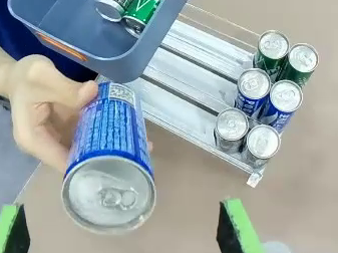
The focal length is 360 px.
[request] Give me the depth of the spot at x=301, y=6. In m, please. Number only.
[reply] 0.727
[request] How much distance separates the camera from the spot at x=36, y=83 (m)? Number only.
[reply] 0.301
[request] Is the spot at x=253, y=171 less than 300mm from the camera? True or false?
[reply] False
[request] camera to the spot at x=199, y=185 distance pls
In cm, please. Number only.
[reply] 65.9
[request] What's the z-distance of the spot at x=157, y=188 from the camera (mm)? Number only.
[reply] 663
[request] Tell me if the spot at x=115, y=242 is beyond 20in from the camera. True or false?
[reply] True
